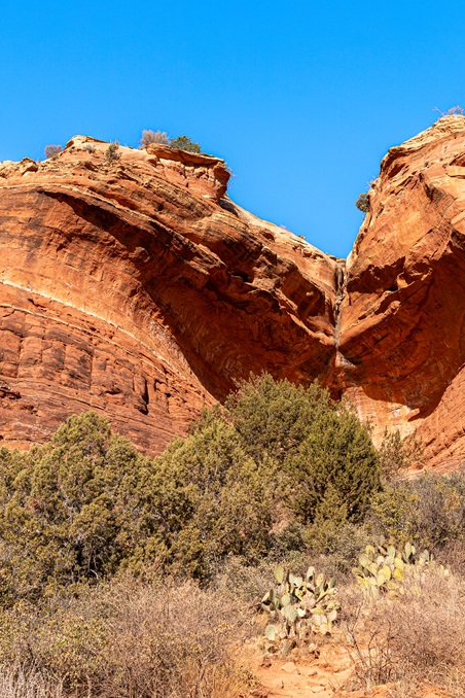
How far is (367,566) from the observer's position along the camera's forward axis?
8.93 m

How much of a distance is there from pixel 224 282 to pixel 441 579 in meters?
15.5

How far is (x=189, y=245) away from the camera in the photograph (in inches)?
837

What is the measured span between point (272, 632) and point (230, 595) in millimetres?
818

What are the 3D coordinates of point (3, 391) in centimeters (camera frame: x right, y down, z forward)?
(-496, 92, 1537)

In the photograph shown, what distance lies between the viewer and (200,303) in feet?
72.4

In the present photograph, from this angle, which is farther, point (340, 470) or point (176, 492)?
point (340, 470)

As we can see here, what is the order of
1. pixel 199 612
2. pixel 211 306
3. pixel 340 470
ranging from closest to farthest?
pixel 199 612
pixel 340 470
pixel 211 306

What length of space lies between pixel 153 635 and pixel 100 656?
421 millimetres

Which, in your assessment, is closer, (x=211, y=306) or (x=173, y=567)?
(x=173, y=567)

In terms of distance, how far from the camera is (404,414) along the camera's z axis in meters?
25.0

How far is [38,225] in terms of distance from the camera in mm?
19220

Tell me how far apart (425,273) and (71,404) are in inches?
504

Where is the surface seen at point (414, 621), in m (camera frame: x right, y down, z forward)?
(1.53, 2.29, 5.92)

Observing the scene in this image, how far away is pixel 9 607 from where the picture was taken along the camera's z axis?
676 centimetres

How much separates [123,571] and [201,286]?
14.5 meters

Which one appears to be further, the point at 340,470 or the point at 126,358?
the point at 126,358

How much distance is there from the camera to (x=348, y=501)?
12.5 metres

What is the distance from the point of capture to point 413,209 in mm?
23652

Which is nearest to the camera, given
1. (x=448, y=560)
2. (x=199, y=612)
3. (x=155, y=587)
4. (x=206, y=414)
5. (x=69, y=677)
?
(x=69, y=677)

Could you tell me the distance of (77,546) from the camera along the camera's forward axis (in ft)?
27.7

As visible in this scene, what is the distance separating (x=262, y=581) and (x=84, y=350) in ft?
34.5

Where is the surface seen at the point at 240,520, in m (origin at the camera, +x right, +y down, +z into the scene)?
(0.11, 2.44, 10.04)
